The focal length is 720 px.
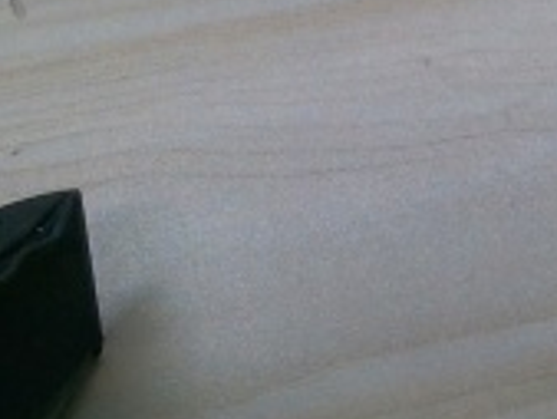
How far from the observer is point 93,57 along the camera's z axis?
0.122 m

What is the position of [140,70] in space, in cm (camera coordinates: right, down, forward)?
(-2.2, -2.3, 11.9)

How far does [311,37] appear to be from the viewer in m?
0.118

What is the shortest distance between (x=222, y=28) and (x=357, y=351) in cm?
5.9

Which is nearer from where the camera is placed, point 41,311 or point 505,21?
point 41,311

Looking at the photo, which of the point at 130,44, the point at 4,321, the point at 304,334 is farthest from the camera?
the point at 130,44

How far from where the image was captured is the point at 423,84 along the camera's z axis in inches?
4.38

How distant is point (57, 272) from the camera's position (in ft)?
0.272

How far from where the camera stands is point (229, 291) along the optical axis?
10.2 cm

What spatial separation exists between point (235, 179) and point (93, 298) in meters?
0.028

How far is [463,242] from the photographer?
0.100 m

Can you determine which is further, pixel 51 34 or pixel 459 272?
pixel 51 34

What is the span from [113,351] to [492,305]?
2.03 inches

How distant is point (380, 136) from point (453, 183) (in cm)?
1.3

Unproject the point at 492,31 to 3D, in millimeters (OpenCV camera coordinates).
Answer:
(35, -29, 114)

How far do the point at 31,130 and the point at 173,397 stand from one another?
49 mm

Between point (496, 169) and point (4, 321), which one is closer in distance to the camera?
point (4, 321)

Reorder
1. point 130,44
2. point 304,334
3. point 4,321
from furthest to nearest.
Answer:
point 130,44
point 304,334
point 4,321

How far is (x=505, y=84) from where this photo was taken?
10.9 cm

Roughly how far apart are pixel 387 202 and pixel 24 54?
0.065 metres

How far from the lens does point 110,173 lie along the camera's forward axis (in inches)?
4.41

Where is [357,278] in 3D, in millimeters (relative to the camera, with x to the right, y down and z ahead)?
(11, 10, 100)

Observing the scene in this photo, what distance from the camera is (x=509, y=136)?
0.105 metres
